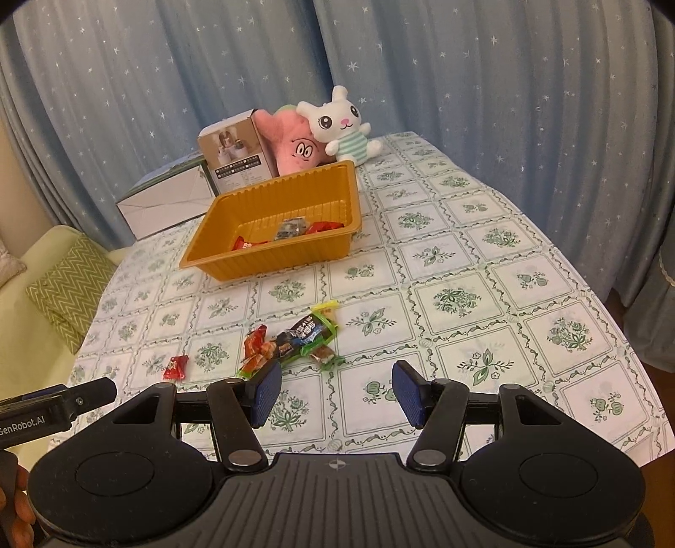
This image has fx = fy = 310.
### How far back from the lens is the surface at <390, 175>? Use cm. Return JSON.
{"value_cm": 58.5}

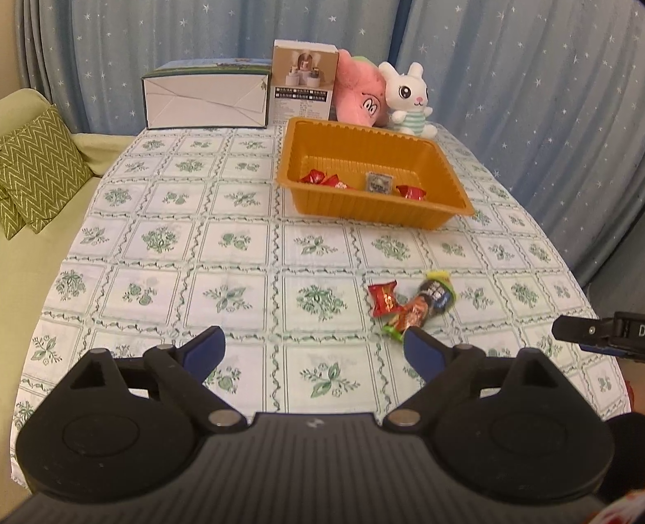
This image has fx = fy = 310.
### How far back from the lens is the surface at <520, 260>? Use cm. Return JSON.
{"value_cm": 42.3}

